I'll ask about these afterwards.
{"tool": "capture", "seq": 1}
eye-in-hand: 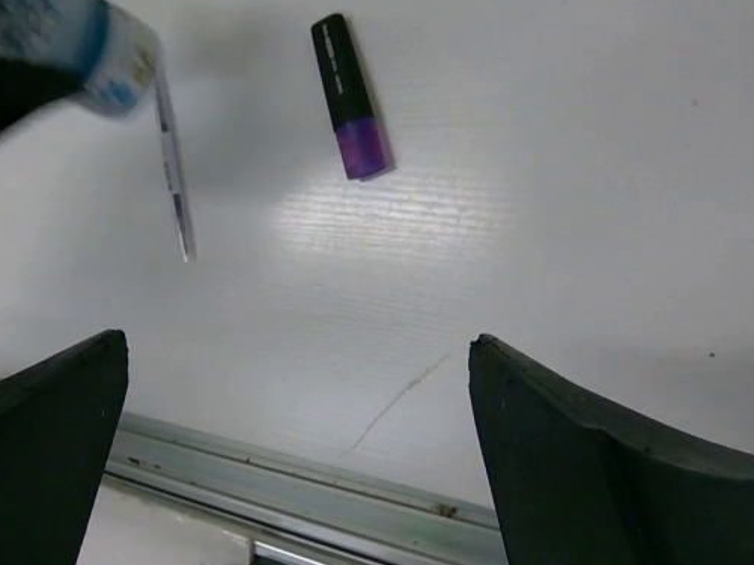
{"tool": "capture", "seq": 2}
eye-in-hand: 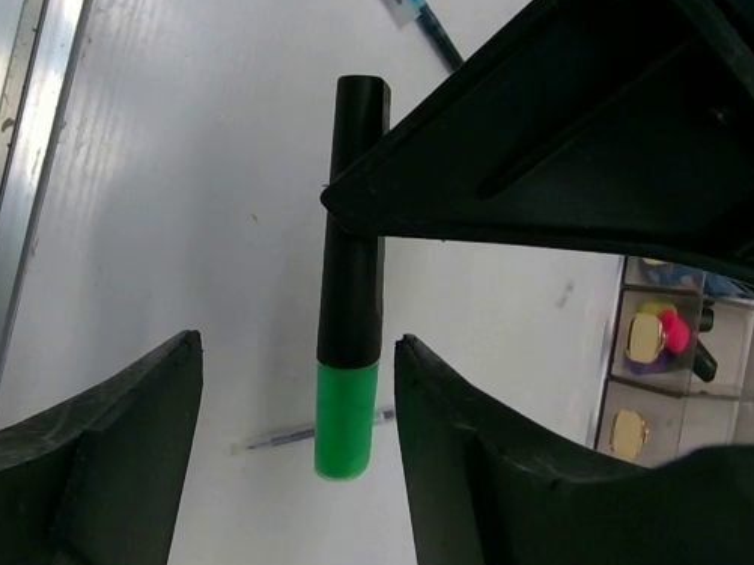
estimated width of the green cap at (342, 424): 1.6 cm
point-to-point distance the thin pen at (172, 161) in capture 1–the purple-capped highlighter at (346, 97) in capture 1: 15.6 cm
